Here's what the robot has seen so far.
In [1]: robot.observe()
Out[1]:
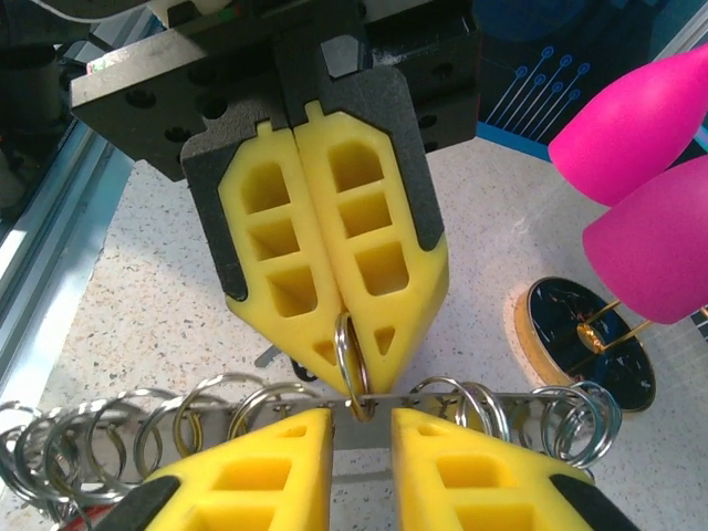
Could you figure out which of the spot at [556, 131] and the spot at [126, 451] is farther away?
the spot at [556, 131]
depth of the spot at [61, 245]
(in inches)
12.0 inches
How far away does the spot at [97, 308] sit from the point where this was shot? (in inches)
11.1 inches
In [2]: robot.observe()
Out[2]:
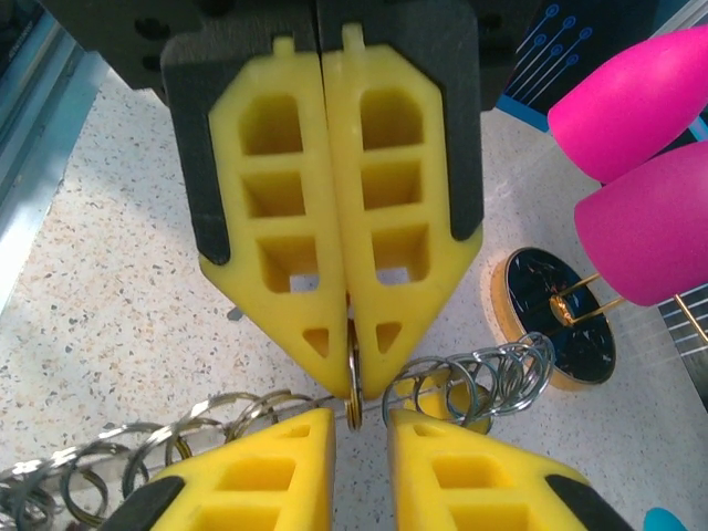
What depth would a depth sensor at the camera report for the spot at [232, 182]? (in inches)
3.0 inches
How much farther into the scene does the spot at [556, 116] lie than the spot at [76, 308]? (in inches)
3.8 inches
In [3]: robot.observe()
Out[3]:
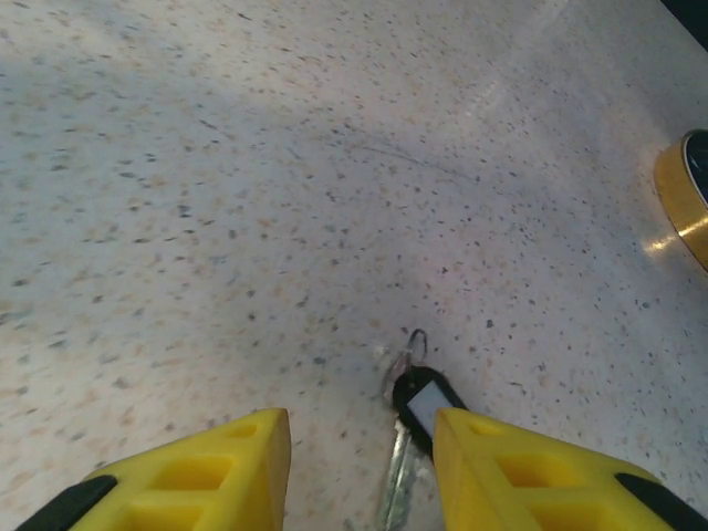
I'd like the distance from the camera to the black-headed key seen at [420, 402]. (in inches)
5.5 inches
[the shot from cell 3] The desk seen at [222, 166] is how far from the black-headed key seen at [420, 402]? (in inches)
4.3 inches
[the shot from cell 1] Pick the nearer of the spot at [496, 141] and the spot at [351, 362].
the spot at [351, 362]
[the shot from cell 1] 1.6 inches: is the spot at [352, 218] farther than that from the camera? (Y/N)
Y
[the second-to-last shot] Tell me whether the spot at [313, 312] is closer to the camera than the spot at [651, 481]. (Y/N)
Y
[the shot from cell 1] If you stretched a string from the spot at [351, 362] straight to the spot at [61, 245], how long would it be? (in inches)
11.7 inches
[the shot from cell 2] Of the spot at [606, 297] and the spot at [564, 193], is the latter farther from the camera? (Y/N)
Y
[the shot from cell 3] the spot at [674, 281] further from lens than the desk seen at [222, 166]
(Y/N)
Y
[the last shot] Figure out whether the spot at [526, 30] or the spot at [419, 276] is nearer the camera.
the spot at [419, 276]
